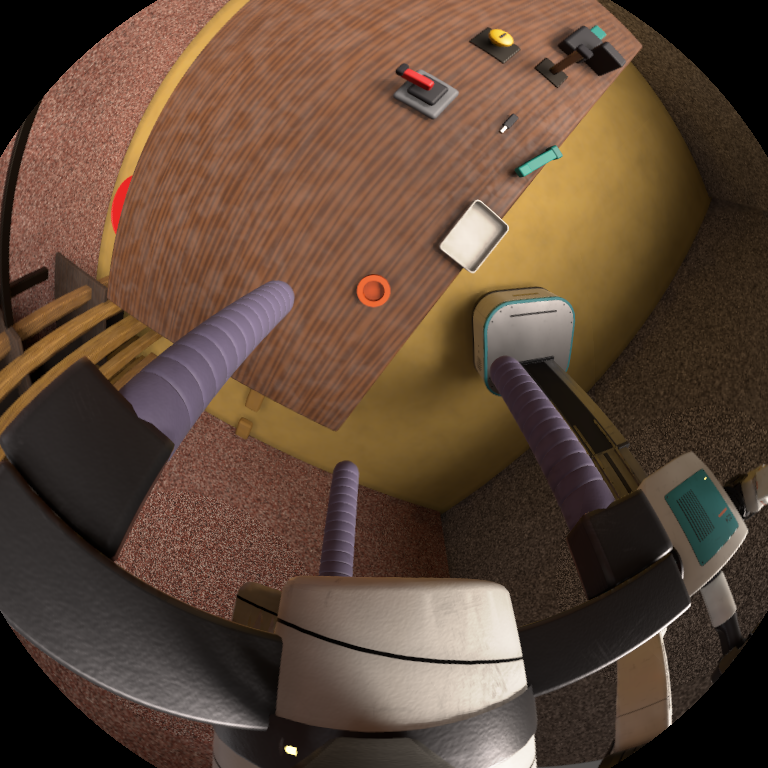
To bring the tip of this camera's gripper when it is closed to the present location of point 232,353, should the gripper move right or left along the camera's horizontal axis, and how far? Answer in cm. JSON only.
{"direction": "left", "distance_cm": 3.5}

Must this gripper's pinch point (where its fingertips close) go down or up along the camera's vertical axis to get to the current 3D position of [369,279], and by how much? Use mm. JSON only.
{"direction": "up", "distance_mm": 204}

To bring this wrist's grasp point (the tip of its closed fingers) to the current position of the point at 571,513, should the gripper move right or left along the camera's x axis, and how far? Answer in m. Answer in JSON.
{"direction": "right", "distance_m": 0.058}

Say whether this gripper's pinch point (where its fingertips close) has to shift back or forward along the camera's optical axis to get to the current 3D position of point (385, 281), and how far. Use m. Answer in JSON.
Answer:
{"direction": "forward", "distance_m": 0.359}

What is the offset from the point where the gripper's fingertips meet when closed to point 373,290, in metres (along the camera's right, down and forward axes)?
(-0.018, -0.191, 0.383)

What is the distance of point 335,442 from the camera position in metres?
1.78

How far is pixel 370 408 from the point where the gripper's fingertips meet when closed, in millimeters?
1488

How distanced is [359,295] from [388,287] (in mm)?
60

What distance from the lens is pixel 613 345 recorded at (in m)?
1.38

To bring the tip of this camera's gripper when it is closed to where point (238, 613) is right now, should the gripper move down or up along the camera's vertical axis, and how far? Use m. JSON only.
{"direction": "down", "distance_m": 0.047}

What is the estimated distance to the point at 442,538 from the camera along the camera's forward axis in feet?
6.70

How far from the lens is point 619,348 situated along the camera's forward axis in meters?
1.39

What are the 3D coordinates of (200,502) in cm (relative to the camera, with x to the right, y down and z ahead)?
(-103.9, 67.1, 117.1)

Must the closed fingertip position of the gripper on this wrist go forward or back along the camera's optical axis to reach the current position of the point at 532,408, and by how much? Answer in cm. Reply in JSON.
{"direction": "back", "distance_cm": 4.9}

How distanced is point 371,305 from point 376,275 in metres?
0.06

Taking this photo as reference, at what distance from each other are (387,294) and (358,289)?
0.06m

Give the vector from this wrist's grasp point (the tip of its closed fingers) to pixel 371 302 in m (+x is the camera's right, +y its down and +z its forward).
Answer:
(-0.022, -0.164, 0.382)

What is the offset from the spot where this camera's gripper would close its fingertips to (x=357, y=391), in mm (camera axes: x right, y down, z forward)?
(-62, 18, 516)

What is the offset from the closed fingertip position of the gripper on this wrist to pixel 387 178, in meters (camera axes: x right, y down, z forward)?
(0.010, -0.384, 0.259)

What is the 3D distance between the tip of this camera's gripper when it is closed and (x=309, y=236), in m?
0.45
